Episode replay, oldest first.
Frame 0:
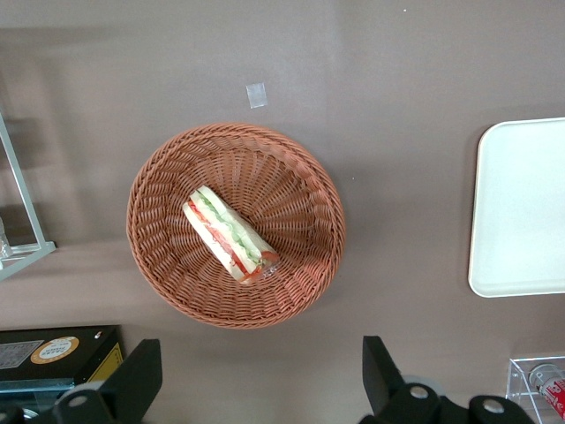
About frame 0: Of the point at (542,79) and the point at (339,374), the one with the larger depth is the point at (339,374).
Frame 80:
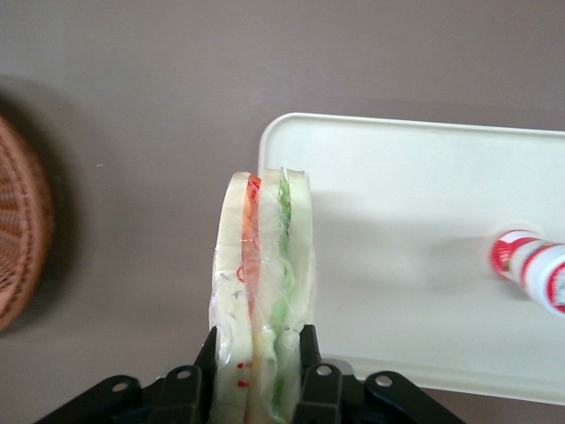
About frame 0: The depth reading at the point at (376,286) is 53.9cm.
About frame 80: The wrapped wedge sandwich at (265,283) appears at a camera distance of 14.5cm.
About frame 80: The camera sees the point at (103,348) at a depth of 38.7cm.
